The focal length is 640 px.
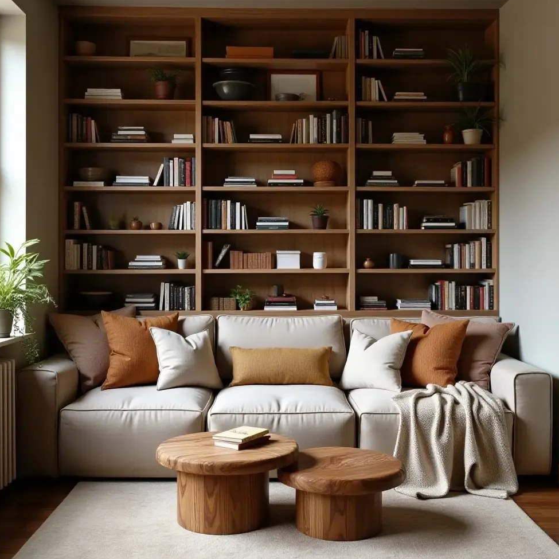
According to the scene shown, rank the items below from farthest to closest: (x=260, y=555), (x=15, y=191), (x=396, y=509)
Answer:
(x=15, y=191) → (x=396, y=509) → (x=260, y=555)

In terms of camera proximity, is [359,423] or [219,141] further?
[219,141]

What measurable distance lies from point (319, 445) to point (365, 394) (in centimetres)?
46

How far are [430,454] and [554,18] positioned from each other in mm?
2544

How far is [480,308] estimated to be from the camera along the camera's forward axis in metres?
4.68

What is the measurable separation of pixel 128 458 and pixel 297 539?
1164 millimetres

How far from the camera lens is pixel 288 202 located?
4886mm

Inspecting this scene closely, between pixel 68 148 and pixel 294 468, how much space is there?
9.96 ft

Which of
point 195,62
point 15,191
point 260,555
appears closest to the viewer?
point 260,555

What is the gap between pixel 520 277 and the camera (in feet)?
13.8

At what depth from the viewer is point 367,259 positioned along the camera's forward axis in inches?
188

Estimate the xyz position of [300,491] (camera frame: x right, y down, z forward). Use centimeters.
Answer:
(9, 91, 278)

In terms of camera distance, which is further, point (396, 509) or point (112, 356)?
point (112, 356)

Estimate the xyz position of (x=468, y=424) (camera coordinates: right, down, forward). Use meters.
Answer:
(0.98, 0.75, 3.35)

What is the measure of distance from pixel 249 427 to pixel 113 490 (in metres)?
0.90

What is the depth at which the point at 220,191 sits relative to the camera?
4.83 metres

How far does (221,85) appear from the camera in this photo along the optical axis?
15.0 ft

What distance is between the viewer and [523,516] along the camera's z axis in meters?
3.00

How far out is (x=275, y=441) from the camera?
9.73ft

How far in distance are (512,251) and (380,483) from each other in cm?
233

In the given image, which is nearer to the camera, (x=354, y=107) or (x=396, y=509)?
(x=396, y=509)

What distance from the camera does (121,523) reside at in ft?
9.54

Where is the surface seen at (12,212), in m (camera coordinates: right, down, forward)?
(-1.60, -0.40, 3.85)
